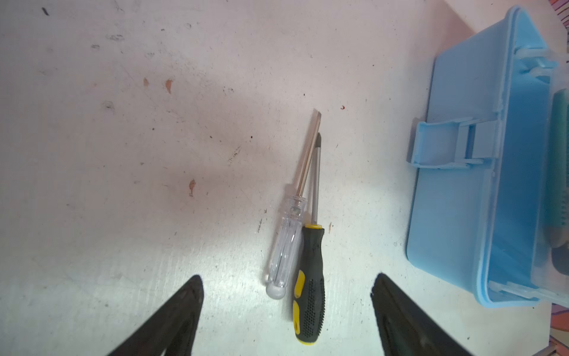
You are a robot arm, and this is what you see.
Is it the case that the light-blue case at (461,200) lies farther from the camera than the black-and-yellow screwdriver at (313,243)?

Yep.

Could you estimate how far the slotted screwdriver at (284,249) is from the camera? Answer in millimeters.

157 millimeters.

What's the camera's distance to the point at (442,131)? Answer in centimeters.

21.3 centimeters.

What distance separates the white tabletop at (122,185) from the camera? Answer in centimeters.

12.1 centimeters.

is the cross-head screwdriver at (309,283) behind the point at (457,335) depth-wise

Nope.

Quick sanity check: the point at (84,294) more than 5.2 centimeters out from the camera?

Yep.

